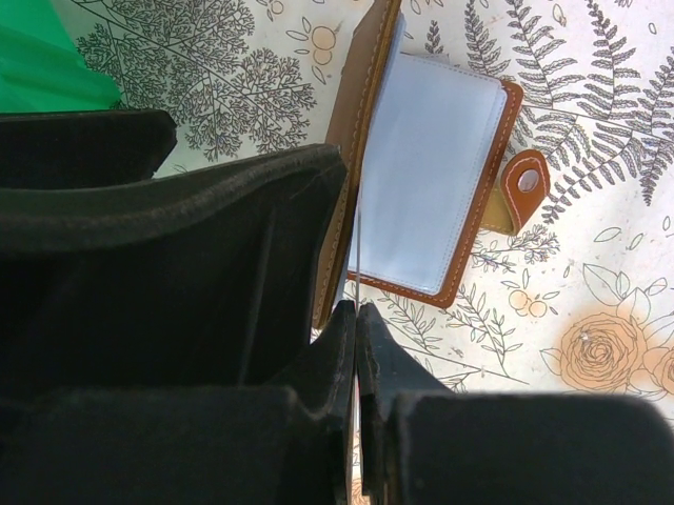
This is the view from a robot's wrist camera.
Which sits further from the lens, the spot at x=445, y=478 or the spot at x=648, y=341?
A) the spot at x=445, y=478
B) the spot at x=648, y=341
Answer: B
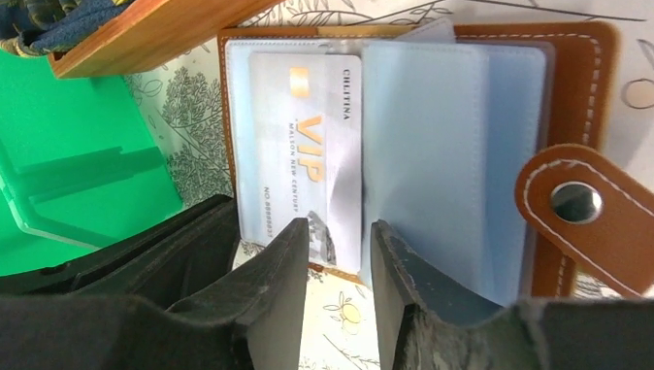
Which sits further from the lens, the spot at x=491, y=167 or the spot at x=196, y=238?
A) the spot at x=491, y=167
B) the spot at x=196, y=238
Answer: B
